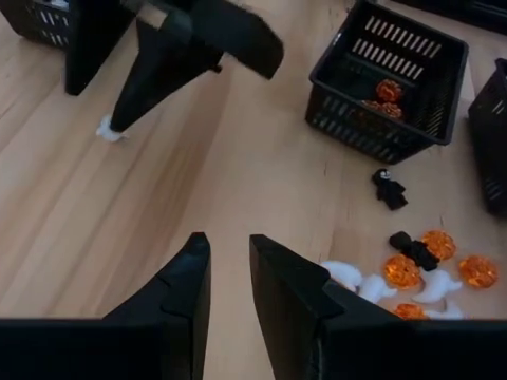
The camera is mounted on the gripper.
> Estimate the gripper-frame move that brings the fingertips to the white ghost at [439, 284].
Right: 15.3 cm, then down: 8.6 cm, then forward: 10.5 cm.
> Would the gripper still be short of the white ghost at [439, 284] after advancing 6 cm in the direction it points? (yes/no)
Yes.
